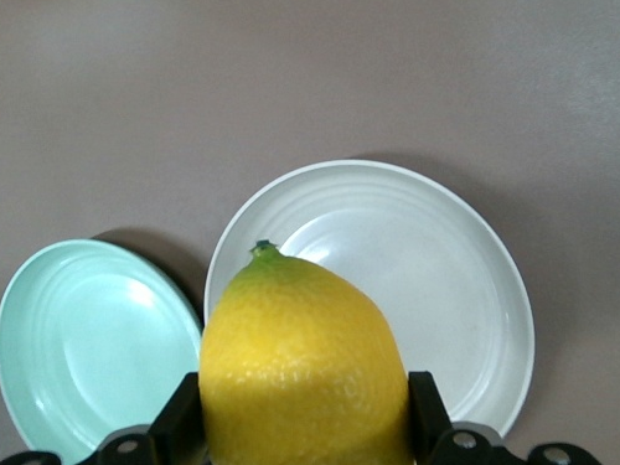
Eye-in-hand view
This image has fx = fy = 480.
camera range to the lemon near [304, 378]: 0.125 meters
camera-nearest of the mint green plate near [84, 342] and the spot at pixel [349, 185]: the spot at pixel [349, 185]
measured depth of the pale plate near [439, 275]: 0.274 meters
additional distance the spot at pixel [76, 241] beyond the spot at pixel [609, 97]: 0.114 meters
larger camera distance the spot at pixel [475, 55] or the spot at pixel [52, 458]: the spot at pixel [475, 55]
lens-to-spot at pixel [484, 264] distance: 0.259 meters
